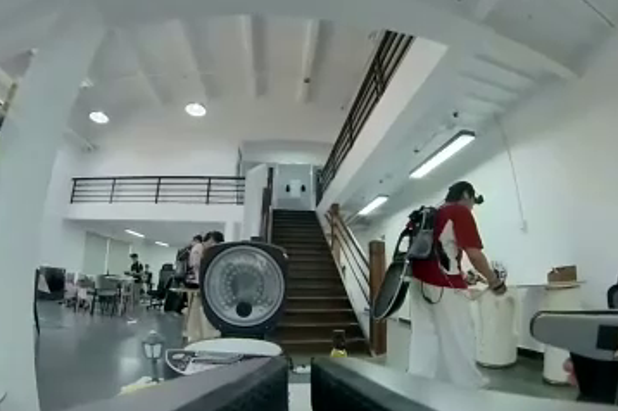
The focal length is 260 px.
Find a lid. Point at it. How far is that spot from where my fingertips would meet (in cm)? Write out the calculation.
Where the fingertips would meet: at (320, 351), depth ≈ 11.0 cm
Lid: at (242, 294), depth ≈ 73.9 cm
Forward = object depth - fingertip depth = 73.9 - 11.0 = 62.9 cm
Right of the fingertips ≈ -18.3 cm
Down from the fingertips ≈ 13.1 cm
Total distance = √(forward² + right² + down²) = √(62.9² + (-18.3)² + 13.1²) = 66.8 cm
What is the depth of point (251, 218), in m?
2.985
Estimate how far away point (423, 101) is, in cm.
207.2
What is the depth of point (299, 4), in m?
1.209
